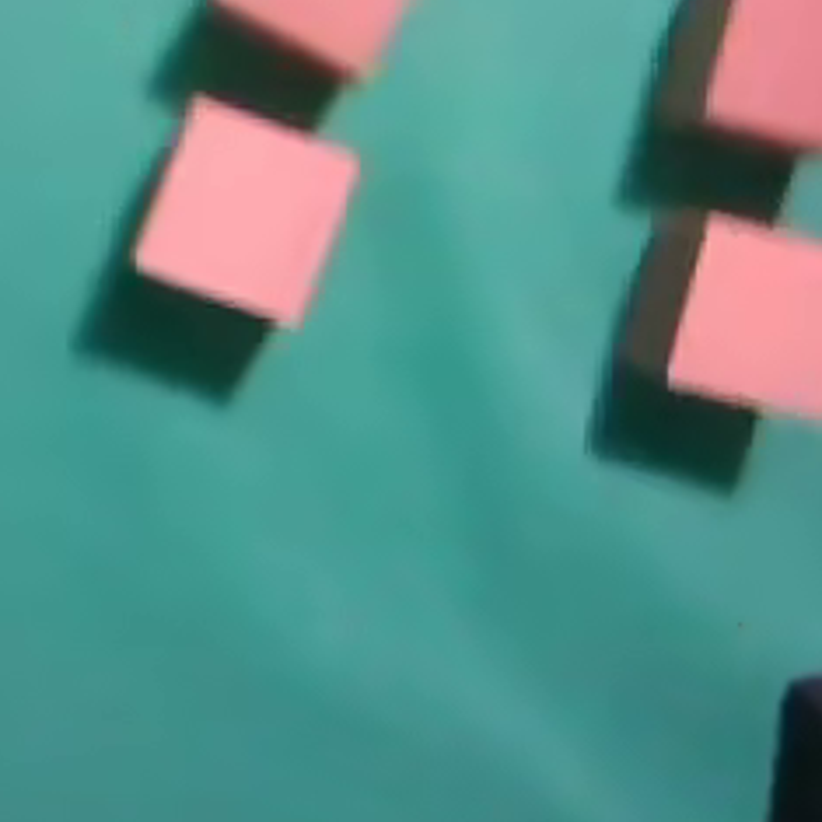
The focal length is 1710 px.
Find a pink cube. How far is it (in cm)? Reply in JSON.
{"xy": [246, 211], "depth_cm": 28.5}
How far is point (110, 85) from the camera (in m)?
0.310
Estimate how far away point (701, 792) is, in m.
0.323
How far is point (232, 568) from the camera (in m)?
0.312
